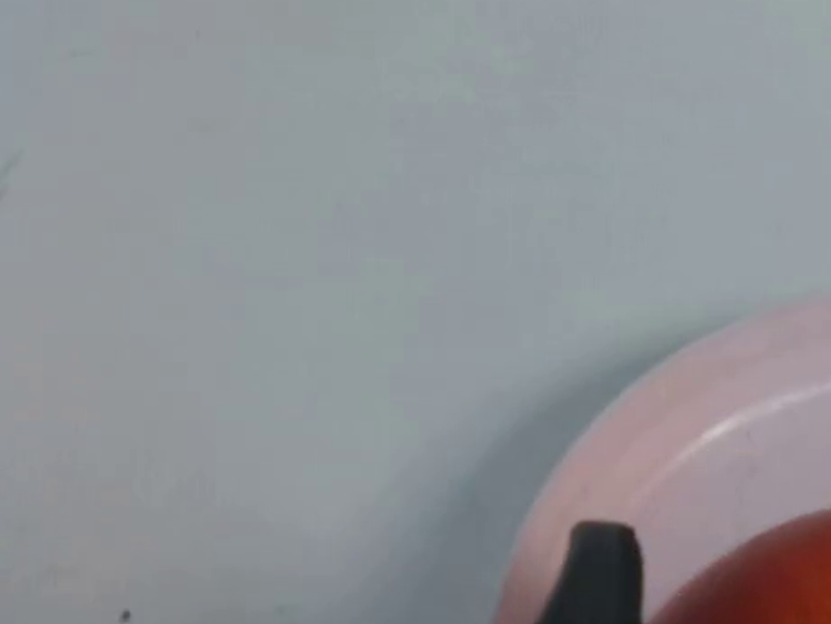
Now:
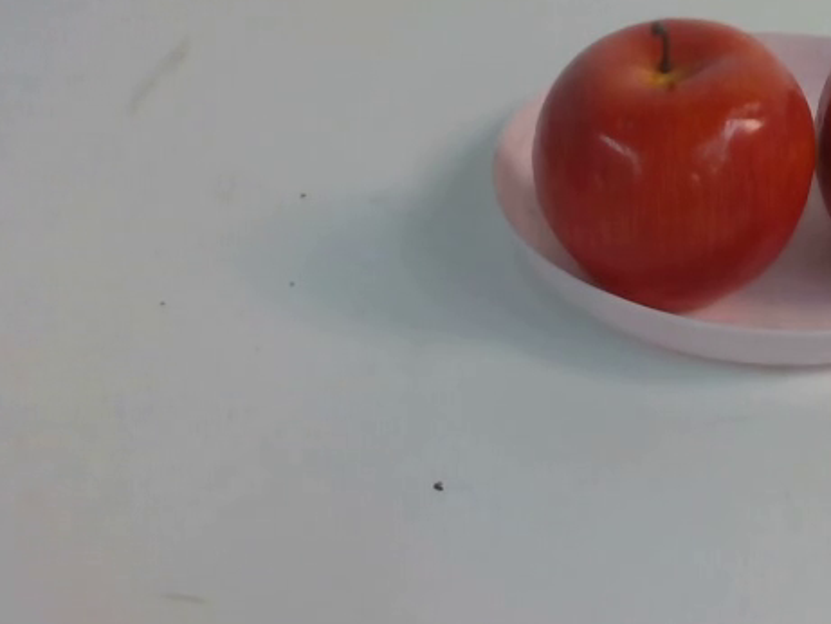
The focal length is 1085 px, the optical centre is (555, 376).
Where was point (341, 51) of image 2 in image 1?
[266, 228]
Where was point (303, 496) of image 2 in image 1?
out of view
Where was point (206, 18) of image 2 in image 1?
[70, 137]
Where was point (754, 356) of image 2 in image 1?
out of view
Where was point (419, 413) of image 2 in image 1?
out of view
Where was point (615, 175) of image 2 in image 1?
out of view
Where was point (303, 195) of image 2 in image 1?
[141, 603]
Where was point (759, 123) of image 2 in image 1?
out of view
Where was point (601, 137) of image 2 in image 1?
out of view
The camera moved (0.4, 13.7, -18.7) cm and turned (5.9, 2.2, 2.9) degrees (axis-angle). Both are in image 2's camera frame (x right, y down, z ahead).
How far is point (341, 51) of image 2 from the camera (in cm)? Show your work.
In image 1: (266, 228)
Lens distortion: small
With the camera's turn undone = (266, 228) rotated by (-5.9, -2.2, -2.9) degrees = (219, 355)
Shift in y = 355 − 51 = 304 px
Pixels from centre = 355 − 376 = -21 px
Depth = (focal length × move down − pixels from centre × move ahead) / shift = (1085 × 13.7 − (-21) × (-18.7)) / 304 = (14864.5 − 392.7) / 304 = 14471.8 / 304 = 47.6 cm
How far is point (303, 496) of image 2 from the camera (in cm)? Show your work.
In image 1: out of view, so can't triangulate
Estimated depth ≈ 28.8 cm
